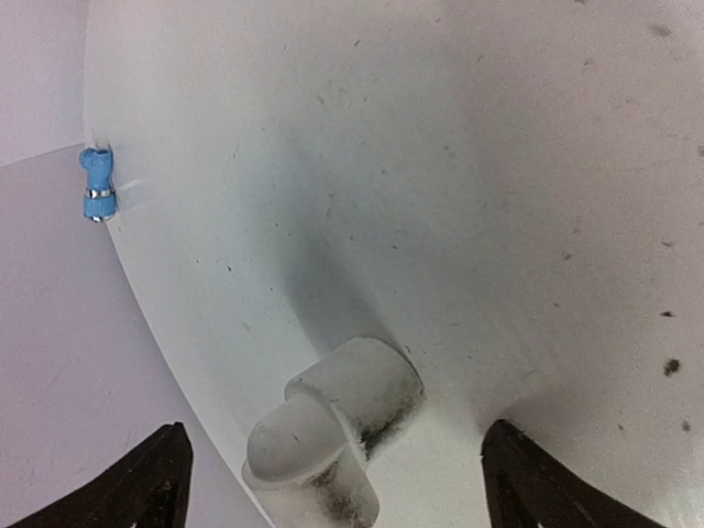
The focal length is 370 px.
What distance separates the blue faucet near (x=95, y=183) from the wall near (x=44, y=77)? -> My estimate is 0.229 m.
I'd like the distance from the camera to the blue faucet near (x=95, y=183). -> 0.333 m.
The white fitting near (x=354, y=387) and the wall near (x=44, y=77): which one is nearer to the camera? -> Looks like the white fitting.
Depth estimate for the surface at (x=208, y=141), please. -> The surface at (x=208, y=141) sits about 0.159 m away.
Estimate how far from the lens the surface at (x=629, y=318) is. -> The depth is 0.060 m.
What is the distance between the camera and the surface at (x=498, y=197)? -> Somewhere near 0.075 m.
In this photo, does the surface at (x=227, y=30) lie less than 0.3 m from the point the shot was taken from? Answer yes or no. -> yes
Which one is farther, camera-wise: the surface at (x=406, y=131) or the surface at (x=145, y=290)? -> Probably the surface at (x=145, y=290).
